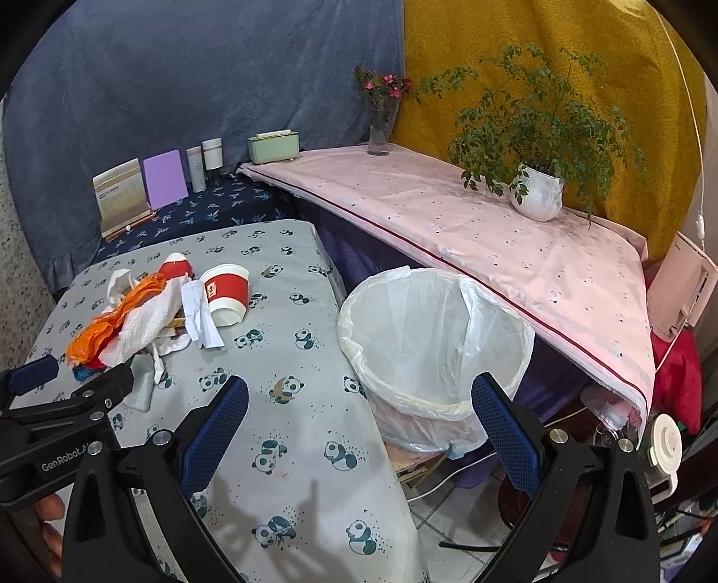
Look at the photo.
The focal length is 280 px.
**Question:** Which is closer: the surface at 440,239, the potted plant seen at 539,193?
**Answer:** It looks like the surface at 440,239 is nearer.

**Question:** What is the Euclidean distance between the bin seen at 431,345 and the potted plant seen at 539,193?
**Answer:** I get 0.487 metres.

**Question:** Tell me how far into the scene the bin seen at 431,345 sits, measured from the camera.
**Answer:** Close to 0.497 metres.

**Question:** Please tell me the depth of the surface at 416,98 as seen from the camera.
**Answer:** 0.954 metres.

